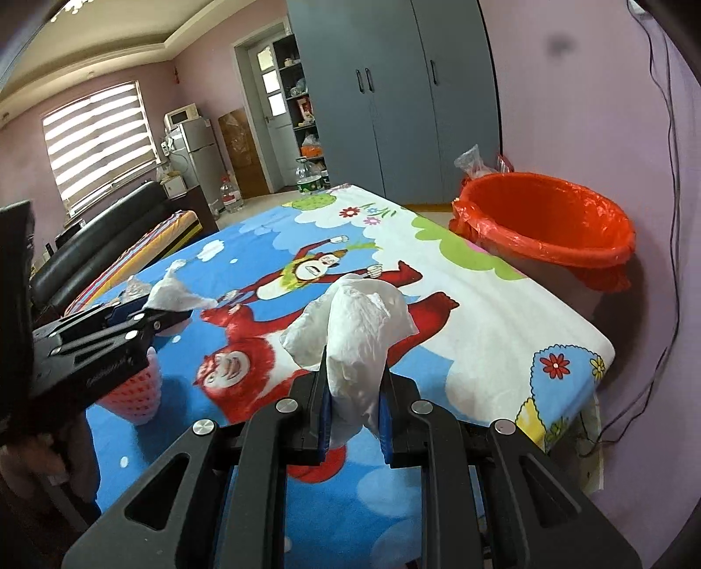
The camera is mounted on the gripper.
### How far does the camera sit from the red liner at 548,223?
37 cm.

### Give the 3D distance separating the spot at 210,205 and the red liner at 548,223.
339 cm.

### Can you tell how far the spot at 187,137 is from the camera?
242 cm.

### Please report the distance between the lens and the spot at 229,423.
17 cm.

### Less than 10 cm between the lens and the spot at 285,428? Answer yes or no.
Yes.

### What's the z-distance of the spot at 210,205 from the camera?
288 cm.

